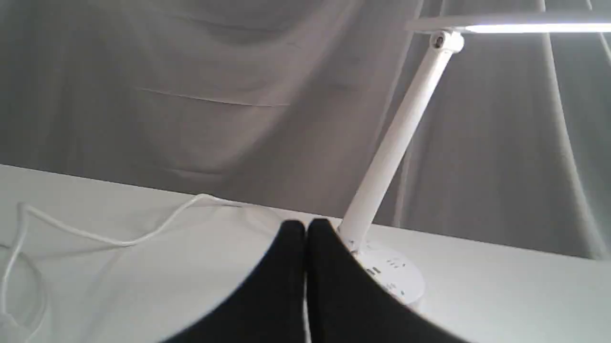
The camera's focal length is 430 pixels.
Lateral offset direction of the lamp located at [396, 143] relative to the TCP: left or right?
A. right B. left
A.
Going 80 centimeters along the direction the fingers point: short of the lamp located at [396, 143] still?
A. Yes B. No
B.
